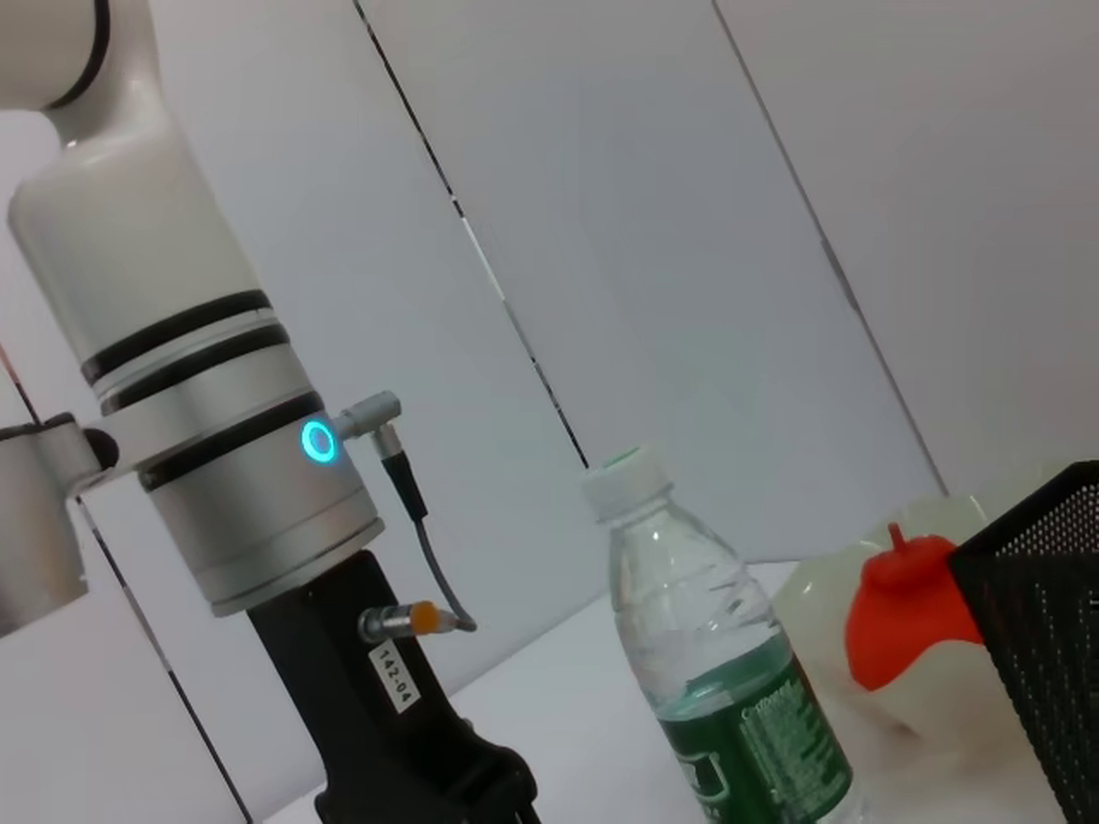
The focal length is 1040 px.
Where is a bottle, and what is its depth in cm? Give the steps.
Pixel: (722, 678)
Edges: (641, 688), (778, 619)
Size in the image = √((778 - 641)² + (688 - 619)²) = 153 px
Physical size ≈ 5.8 cm
Distance = focal length × physical size / size in the image = 1040 × 5.8 / 153 = 39.4 cm
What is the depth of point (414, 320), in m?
0.943
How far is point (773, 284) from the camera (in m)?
0.688
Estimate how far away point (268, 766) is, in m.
0.840
